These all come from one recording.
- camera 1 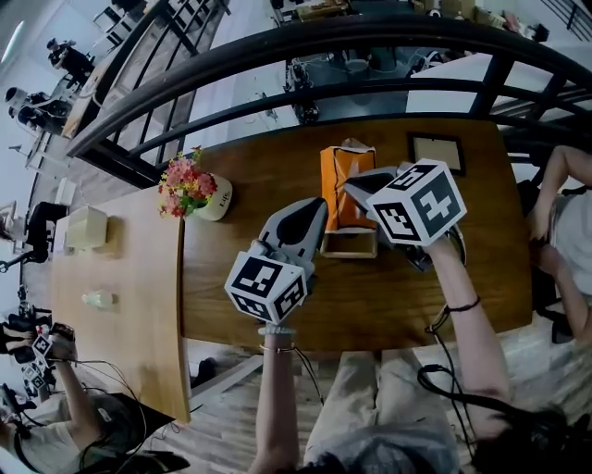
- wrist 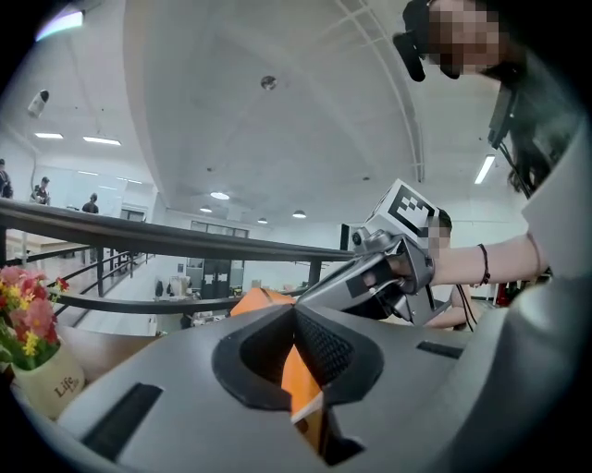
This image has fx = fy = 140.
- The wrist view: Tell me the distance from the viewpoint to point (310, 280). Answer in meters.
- 0.75 meters
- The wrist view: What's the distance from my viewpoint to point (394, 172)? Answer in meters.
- 3.24 meters
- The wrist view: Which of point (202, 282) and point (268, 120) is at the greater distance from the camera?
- point (202, 282)
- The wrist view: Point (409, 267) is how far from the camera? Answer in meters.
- 0.11 meters
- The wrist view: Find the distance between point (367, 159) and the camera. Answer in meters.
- 2.99 meters
